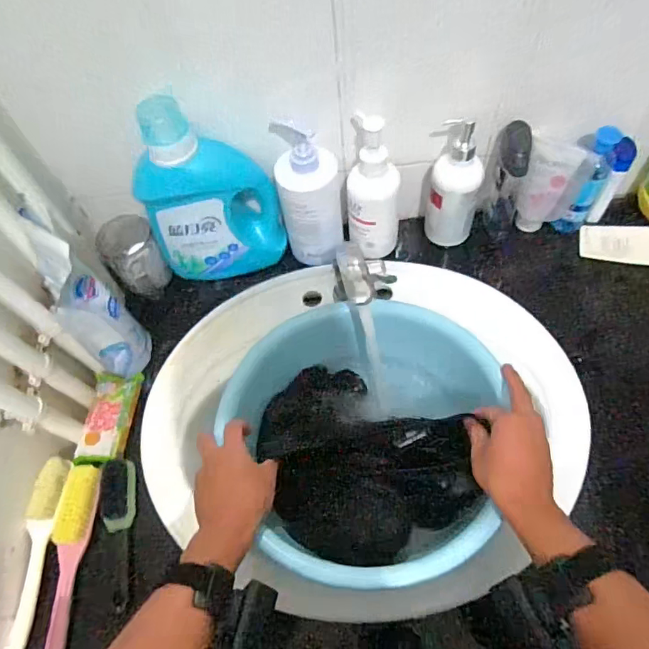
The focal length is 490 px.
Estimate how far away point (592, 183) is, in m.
0.662
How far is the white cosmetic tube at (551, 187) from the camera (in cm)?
69.8
